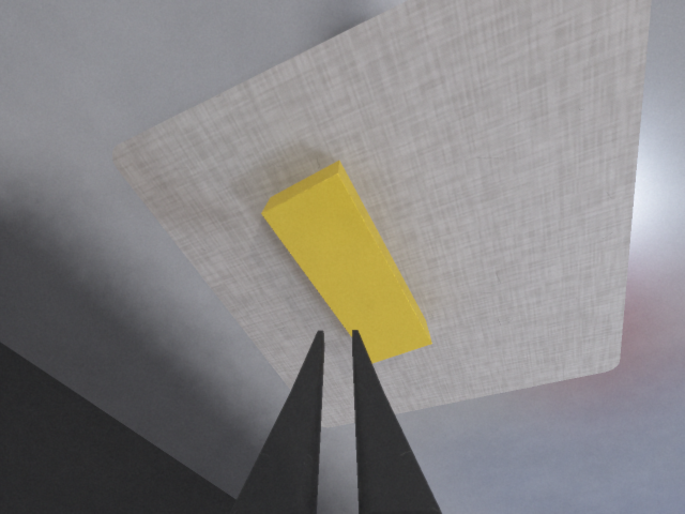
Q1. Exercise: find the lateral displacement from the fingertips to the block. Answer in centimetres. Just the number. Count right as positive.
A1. 0.5

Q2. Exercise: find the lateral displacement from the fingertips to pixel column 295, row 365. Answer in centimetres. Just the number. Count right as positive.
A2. -3.4

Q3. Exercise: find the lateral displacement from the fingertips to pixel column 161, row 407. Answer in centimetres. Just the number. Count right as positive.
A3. -16.2

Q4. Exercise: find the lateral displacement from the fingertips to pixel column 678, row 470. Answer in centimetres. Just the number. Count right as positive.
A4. 34.6

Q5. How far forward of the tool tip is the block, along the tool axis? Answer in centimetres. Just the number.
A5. 4.4

